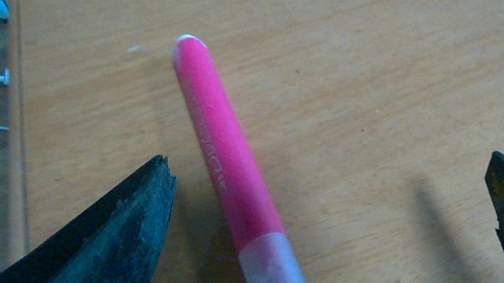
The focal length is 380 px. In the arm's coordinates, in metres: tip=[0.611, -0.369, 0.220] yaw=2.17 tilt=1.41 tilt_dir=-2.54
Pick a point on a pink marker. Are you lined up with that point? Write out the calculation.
Pink marker: at (222, 158)
Going straight down, the gripper lands at: (319, 227)
Offset right in the picture ≈ -0.031 m
Offset up in the picture ≈ 0.016 m
Picture right, in the arm's axes = (cos(yaw), sin(yaw)) = (cos(2.17), sin(2.17)) = (-0.564, 0.826)
Picture up, in the arm's axes = (-sin(yaw), cos(yaw)) = (-0.826, -0.564)
Move = offset right * picture right + offset up * picture up = -0.031 * (-0.564, 0.826) + 0.016 * (-0.826, -0.564) = (0.004, -0.035) m
Goal = tip + move = (0.611, -0.369) + (0.004, -0.035) = (0.615, -0.404) m
Length of the move = sqrt(0.004^2 + (-0.035)^2) = 0.035 m
Lined up (within 0.02 m)? 0.035 >= 0.02, so no
